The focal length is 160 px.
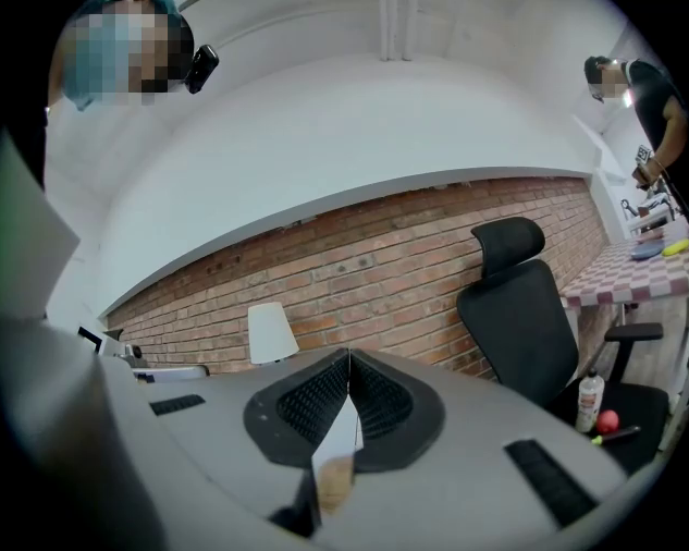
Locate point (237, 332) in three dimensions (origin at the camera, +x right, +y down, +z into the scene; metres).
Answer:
(-0.462, 0.250, 0.628)

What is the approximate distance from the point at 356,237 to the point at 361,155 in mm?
324

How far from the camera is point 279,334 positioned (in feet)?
1.546

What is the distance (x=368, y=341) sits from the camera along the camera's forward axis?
567 mm

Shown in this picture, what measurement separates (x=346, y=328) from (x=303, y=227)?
44.3cm

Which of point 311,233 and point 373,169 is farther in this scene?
point 311,233

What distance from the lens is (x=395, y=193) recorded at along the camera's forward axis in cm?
59.5

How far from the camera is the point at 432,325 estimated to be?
0.550 metres

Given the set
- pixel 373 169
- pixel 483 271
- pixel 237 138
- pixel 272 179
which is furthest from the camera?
pixel 237 138

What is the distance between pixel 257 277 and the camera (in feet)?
2.151

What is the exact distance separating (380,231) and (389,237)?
0.142 ft

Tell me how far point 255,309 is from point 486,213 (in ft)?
3.324

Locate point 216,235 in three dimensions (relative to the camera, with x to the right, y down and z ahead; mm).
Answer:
(-512, -155, 552)

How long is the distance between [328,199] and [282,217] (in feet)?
0.598

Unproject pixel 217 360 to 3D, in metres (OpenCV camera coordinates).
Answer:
(-0.598, 0.404, 0.618)

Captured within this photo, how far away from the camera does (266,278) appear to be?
0.650 m

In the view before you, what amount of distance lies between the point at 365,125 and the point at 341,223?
46.4 centimetres

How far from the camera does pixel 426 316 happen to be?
55.8 centimetres

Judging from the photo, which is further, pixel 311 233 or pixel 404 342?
pixel 311 233

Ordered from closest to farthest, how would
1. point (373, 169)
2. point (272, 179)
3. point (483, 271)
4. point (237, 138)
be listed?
point (483, 271) < point (373, 169) < point (272, 179) < point (237, 138)

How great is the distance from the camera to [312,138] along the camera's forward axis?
0.579 metres

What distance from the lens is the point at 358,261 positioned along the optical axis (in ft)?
2.027

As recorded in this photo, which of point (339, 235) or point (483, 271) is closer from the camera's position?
point (483, 271)
